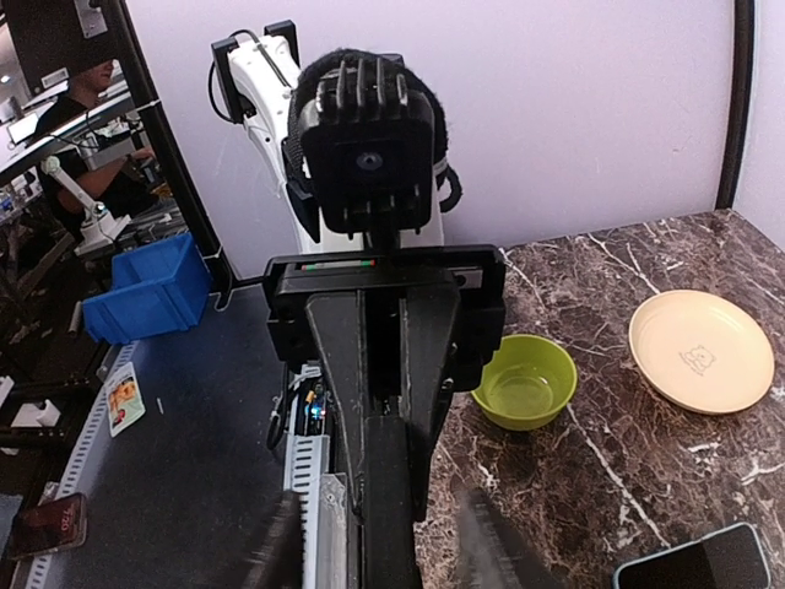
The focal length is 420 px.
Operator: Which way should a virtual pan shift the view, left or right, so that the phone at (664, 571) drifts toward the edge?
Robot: left
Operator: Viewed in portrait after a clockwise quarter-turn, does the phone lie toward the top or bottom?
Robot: bottom
